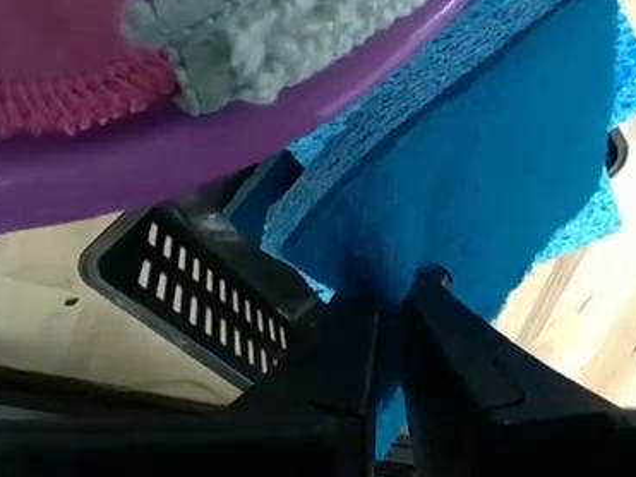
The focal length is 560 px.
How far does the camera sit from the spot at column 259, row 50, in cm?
The spot at column 259, row 50 sits about 6.4cm away.

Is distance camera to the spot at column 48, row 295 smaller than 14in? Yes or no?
yes

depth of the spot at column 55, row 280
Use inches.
Around 8.4in.

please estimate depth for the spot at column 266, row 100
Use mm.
It's roughly 68mm from the lens.

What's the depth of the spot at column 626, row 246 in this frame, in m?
0.289m, roughly.

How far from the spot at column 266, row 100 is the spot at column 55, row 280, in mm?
I get 173mm.

